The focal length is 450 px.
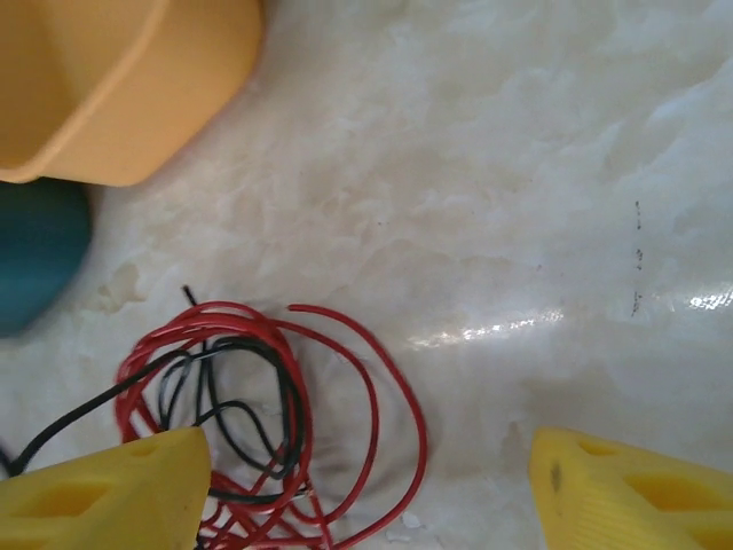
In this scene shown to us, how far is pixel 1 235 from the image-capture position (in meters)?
0.231

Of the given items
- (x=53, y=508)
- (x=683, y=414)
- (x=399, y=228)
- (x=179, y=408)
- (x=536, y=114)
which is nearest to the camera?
(x=53, y=508)

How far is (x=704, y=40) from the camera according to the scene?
14.5 cm

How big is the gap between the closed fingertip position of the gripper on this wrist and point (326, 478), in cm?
12.2

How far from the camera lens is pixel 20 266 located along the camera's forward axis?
0.246 meters

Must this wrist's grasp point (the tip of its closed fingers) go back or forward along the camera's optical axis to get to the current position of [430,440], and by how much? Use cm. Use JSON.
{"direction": "forward", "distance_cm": 8.7}

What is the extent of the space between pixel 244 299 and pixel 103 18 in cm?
21.3

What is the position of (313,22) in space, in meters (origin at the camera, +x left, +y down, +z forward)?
(0.026, -0.124, 0.216)

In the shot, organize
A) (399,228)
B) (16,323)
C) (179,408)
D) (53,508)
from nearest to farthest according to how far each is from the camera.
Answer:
(53,508)
(399,228)
(179,408)
(16,323)

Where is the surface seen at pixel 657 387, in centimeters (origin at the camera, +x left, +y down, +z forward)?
(-9.6, 3.5, 14.7)

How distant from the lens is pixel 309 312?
20.9 cm

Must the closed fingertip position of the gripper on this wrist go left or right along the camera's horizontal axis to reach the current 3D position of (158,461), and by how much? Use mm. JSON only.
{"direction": "left", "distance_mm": 35}

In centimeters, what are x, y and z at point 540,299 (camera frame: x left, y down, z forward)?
(-6.3, 0.7, 16.4)

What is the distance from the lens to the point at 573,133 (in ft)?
0.530

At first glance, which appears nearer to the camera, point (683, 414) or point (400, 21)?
point (683, 414)

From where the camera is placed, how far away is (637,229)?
151 mm

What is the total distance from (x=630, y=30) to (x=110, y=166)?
23.4 centimetres

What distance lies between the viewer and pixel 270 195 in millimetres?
223

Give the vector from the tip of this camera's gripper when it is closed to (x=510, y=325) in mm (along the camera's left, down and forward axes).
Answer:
(-53, -18, 75)

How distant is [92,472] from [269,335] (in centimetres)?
12.1

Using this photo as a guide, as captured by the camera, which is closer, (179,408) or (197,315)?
(197,315)

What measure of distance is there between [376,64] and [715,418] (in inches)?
7.24

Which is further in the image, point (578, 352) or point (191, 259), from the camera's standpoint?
point (191, 259)

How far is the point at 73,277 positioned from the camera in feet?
0.961

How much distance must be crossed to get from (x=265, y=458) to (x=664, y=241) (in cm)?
19.1

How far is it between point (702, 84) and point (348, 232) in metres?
0.137

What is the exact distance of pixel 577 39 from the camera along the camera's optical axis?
162mm
